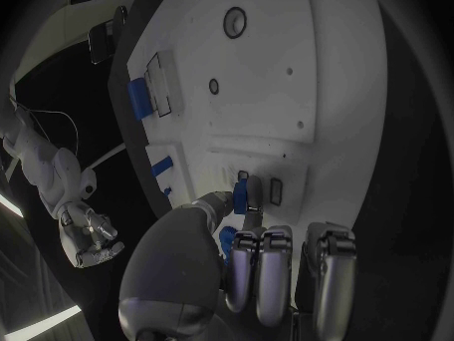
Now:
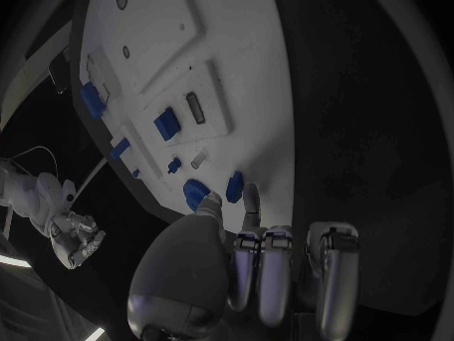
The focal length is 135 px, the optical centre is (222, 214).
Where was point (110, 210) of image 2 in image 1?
[117, 199]
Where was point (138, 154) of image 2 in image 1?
[180, 178]
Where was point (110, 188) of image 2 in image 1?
[121, 178]
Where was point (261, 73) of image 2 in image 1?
[338, 201]
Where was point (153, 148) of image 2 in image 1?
[200, 183]
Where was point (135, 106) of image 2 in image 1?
[196, 138]
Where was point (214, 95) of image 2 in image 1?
[298, 197]
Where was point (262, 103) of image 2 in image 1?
[328, 219]
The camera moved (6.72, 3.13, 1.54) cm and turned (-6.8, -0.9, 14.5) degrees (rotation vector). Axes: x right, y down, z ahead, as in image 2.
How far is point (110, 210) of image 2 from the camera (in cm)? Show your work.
Same point in image 1: (117, 199)
Lens distortion: too large to triangulate
Depth by eye: about 77.4 cm
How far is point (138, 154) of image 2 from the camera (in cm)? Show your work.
Same point in image 1: (180, 178)
Lens distortion: too large to triangulate
Depth by eye: about 20.3 cm
